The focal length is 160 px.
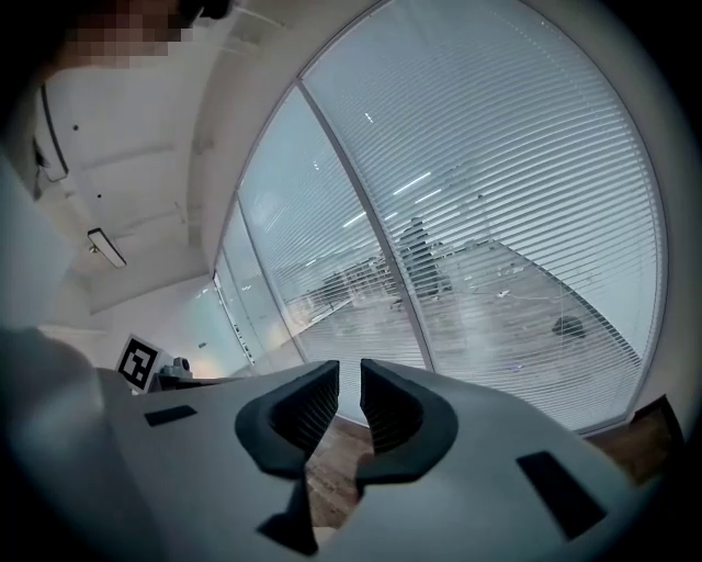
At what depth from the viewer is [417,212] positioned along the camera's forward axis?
0.48m

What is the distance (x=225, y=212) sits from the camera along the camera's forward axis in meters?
1.39

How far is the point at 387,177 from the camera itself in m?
0.49

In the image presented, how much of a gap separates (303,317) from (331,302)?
34.9cm

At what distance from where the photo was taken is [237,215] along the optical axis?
123.1 cm

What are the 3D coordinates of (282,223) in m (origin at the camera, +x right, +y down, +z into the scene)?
(-0.390, -0.317, 0.889)

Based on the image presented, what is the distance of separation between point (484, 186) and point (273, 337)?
193.2 centimetres

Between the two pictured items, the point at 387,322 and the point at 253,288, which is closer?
the point at 387,322

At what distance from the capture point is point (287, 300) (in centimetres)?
113.5

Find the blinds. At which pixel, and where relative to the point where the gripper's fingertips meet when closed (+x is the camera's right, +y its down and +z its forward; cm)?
(494, 220), offset (40.8, -21.6, 25.6)

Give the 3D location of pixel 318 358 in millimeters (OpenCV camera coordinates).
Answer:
(-238, 604, 1167)

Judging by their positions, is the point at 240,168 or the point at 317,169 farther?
the point at 240,168

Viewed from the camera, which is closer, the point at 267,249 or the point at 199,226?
the point at 267,249

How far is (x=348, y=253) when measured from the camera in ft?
2.27

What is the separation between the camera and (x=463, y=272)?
461mm

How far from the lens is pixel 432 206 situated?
451mm

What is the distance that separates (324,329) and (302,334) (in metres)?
0.29

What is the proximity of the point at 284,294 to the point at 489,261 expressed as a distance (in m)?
1.16
